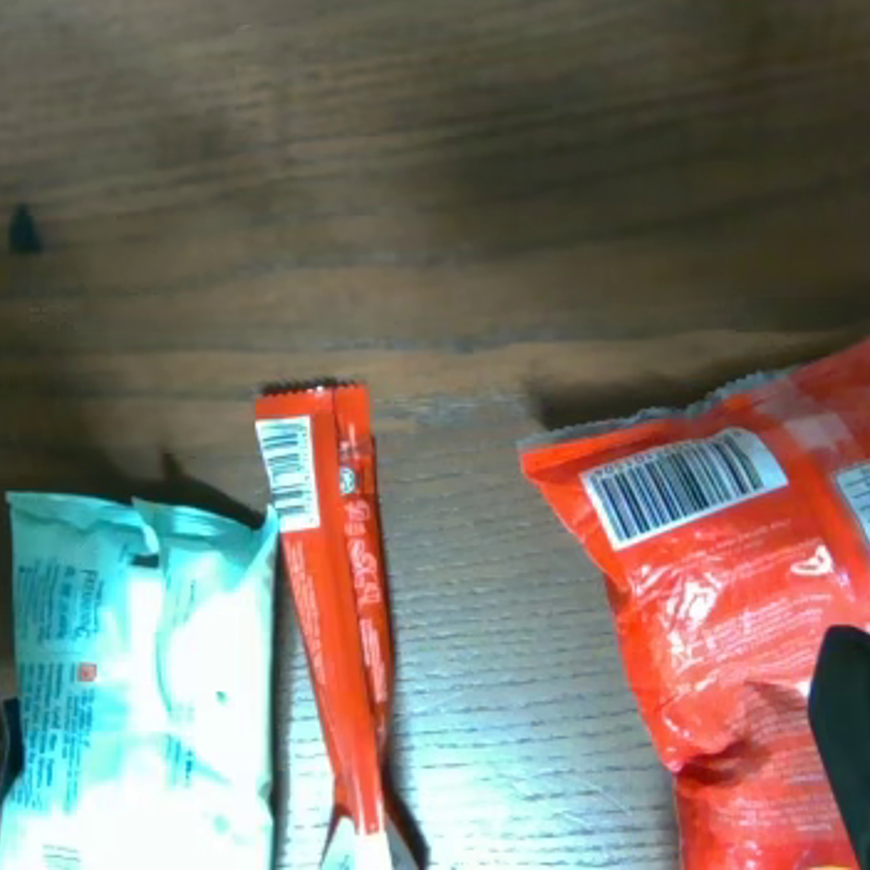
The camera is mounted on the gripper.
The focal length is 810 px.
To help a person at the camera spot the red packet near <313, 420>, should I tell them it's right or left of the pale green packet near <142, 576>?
right
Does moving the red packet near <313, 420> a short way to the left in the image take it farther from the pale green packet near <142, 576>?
no
